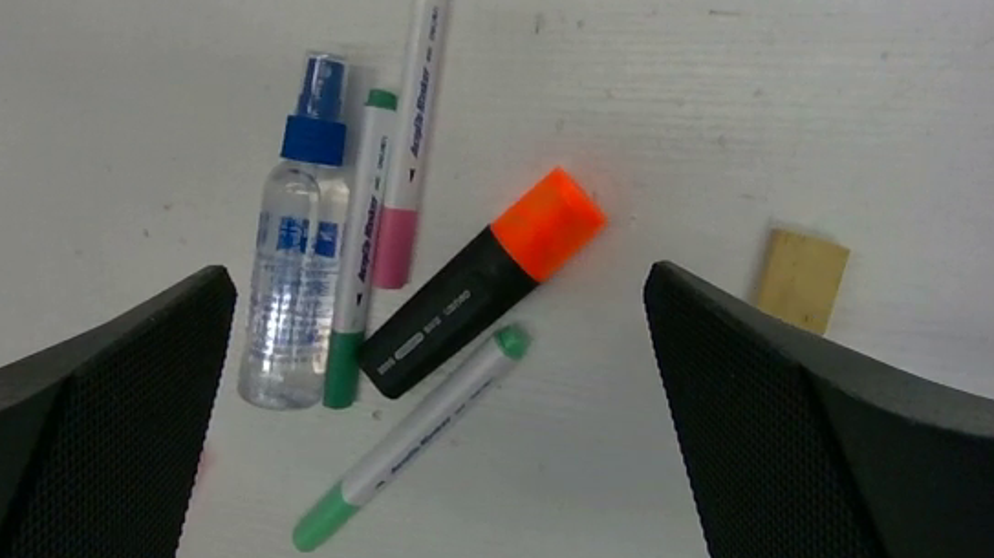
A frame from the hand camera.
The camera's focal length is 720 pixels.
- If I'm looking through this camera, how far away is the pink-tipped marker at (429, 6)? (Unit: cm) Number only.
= 26.4
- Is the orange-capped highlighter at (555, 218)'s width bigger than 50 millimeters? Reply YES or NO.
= NO
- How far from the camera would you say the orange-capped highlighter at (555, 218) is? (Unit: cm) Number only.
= 24.4
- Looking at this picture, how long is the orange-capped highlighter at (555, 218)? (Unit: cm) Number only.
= 10.4
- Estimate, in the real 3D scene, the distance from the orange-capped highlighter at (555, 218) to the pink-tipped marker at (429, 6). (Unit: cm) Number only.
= 9.0
